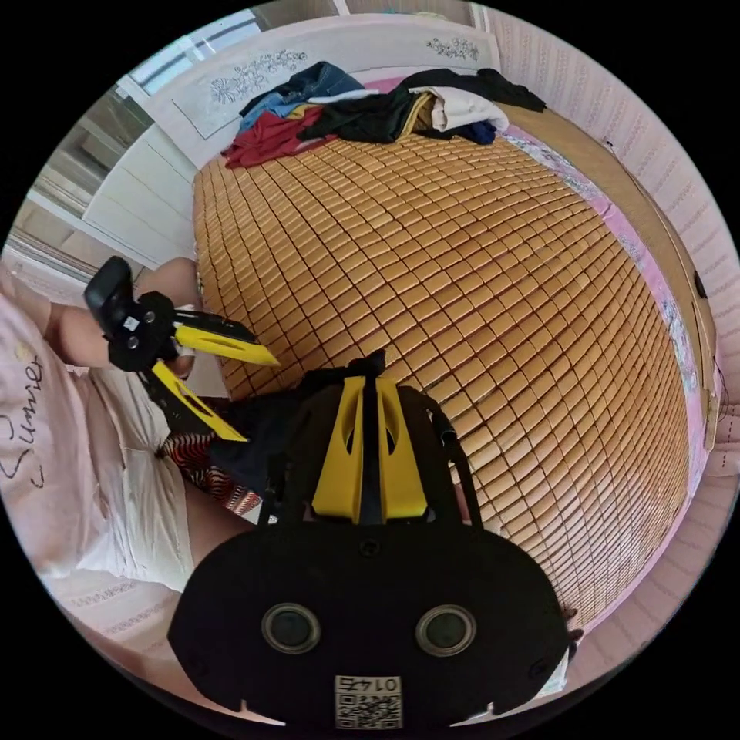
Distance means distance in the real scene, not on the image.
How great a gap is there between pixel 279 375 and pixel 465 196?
1.318 ft

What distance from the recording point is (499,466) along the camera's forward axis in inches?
8.37

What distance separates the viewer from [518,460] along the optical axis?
20.9cm

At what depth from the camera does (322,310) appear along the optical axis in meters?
0.265

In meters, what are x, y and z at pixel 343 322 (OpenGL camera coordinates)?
(-0.033, 0.070, -0.260)

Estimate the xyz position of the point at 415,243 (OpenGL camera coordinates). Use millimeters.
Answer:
(63, 187, -259)

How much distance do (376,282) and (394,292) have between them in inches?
1.07

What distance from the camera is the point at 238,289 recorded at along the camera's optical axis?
0.294 metres

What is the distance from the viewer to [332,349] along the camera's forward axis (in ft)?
0.845

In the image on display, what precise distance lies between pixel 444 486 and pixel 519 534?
275 millimetres

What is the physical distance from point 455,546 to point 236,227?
52.0 cm

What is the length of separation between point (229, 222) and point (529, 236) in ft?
1.833

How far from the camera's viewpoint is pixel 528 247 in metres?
0.233

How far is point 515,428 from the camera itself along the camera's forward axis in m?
0.214

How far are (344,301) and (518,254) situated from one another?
0.853 ft

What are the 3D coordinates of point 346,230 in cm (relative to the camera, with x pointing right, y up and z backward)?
(-3.5, 21.8, -27.3)

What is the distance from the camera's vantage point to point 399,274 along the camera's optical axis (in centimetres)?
25.6

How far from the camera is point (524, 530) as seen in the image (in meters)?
0.195
